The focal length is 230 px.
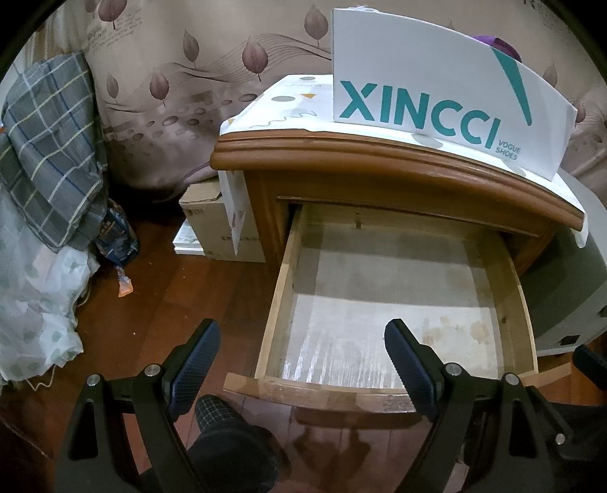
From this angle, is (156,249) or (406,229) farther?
(156,249)

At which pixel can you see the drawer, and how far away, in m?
[394,303], 0.309 m

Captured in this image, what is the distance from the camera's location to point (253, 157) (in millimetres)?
165

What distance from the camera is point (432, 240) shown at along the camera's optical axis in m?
0.371

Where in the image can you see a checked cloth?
(49, 151)

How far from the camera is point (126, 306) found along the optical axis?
0.597m

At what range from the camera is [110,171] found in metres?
0.631

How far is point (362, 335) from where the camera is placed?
28.6 centimetres

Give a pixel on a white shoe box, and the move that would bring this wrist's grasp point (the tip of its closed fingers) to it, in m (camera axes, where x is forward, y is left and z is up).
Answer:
(436, 90), offset (-0.004, -0.105, 0.167)

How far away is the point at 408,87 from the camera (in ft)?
0.434

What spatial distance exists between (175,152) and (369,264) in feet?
1.965

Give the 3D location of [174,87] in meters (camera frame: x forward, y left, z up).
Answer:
(0.400, 0.321, 0.428)

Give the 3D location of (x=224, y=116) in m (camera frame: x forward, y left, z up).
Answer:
(0.476, 0.193, 0.348)

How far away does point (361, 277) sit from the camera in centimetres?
33.6

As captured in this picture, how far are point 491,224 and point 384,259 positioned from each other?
0.182 meters

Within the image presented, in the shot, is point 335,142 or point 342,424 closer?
point 335,142

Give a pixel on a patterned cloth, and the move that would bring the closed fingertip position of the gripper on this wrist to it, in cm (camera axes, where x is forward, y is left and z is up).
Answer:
(273, 102), offset (10.2, 3.5, 22.1)

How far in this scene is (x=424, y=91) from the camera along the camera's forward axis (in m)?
0.130

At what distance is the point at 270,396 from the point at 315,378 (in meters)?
0.127

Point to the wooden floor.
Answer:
[170,303]

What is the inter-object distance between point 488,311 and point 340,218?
0.971 feet

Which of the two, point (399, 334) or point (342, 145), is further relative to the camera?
point (342, 145)

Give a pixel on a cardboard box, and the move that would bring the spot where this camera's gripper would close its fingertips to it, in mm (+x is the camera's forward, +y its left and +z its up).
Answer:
[213, 231], offset (444, 234, 106)
